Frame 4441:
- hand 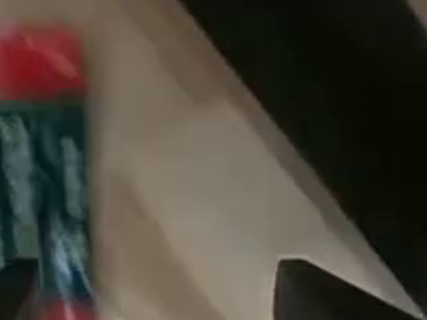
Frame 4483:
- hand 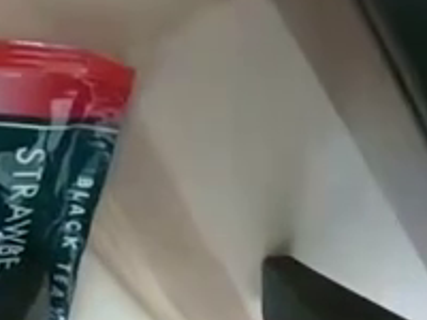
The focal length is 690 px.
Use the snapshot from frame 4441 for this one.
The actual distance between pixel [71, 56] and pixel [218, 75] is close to 22 millimeters.
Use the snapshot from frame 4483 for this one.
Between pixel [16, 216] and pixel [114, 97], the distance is 21 millimeters.
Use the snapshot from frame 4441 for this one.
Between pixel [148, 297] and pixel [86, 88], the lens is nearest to pixel [86, 88].
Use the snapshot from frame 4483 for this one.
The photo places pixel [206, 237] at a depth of 95 millimeters.
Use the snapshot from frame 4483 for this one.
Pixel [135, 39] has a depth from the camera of 78 millimeters.
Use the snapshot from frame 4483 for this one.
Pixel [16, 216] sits 88 millimeters from the camera.
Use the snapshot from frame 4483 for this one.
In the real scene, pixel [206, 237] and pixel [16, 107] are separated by 32 millimeters, point to point.
